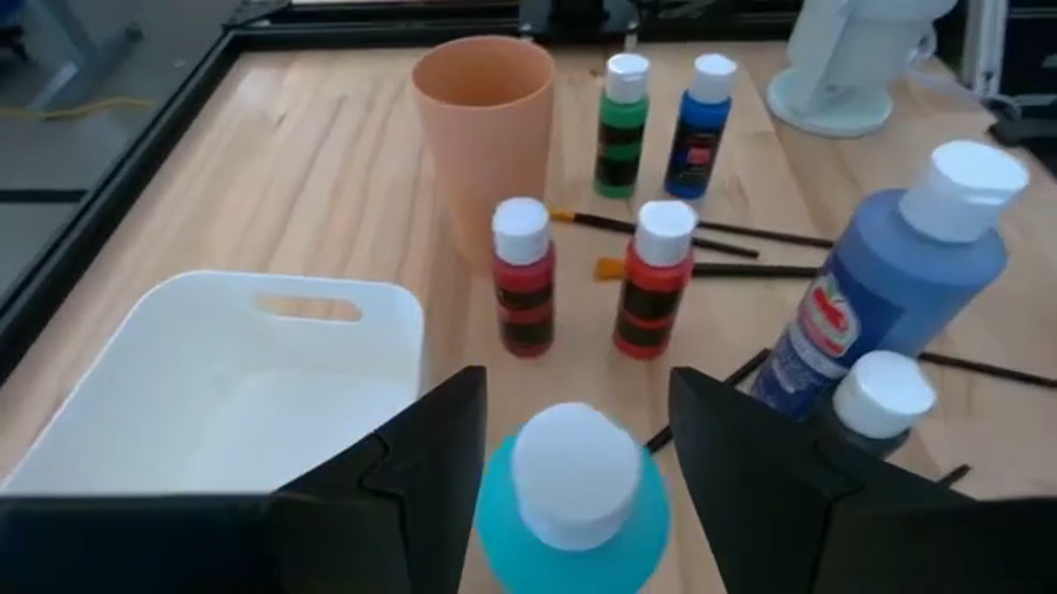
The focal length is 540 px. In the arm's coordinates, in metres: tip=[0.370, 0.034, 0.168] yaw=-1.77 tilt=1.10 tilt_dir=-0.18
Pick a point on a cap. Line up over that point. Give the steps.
Cap: at (975, 180)
Spot straight below the gripper: (581, 424)
Gap right in the image ≈ 0.129 m
Gap up in the image ≈ 0.081 m
Image right, in the arm's axes = (cos(yaw), sin(yaw)) = (cos(-1.77), sin(-1.77)) = (-0.198, -0.980)
Image up, in the arm's axes = (-sin(yaw), cos(yaw)) = (0.980, -0.198)
Move = gap right × image right + gap up × image up = 0.129 × (-0.198, -0.980) + 0.081 × (0.980, -0.198) = (0.054, -0.142) m
Target = tip + move = (0.370, 0.034) + (0.054, -0.142) = (0.424, -0.108) m
Length of the move = √(0.054² + (-0.142)²) = 0.152 m
Lined up before the move (within 0.02 m)? 0.152 ≥ 0.02, so no
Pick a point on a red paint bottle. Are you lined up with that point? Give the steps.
Red paint bottle: at (522, 263)
Spot straight below the gripper: (581, 424)
Gap right in the image ≈ -0.018 m
Gap up in the image ≈ 0.132 m
Image right, in the arm's axes = (cos(yaw), sin(yaw)) = (cos(-1.77), sin(-1.77)) = (-0.198, -0.980)
Image up, in the arm's axes = (-sin(yaw), cos(yaw)) = (0.980, -0.198)
Move = gap right × image right + gap up × image up = -0.018 × (-0.198, -0.980) + 0.132 × (0.980, -0.198) = (0.133, -0.008) m
Target = tip + move = (0.370, 0.034) + (0.133, -0.008) = (0.503, 0.026) m
Length of the move = √(0.133² + (-0.008)²) = 0.133 m
Lined up (within 0.02 m)? 0.133 ≥ 0.02, so no
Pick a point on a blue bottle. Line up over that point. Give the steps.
Blue bottle: at (915, 261)
Spot straight below the gripper: (581, 424)
Gap right in the image ≈ 0.121 m
Gap up in the image ≈ 0.074 m
Image right, in the arm's axes = (cos(yaw), sin(yaw)) = (cos(-1.77), sin(-1.77)) = (-0.198, -0.980)
Image up, in the arm's axes = (-sin(yaw), cos(yaw)) = (0.980, -0.198)
Move = gap right × image right + gap up × image up = 0.121 × (-0.198, -0.980) + 0.074 × (0.980, -0.198) = (0.049, -0.133) m
Target = tip + move = (0.370, 0.034) + (0.049, -0.133) = (0.419, -0.099) m
Length of the move = √(0.049² + (-0.133)²) = 0.142 m
Lined up before the move (within 0.02 m)? 0.142 ≥ 0.02, so no
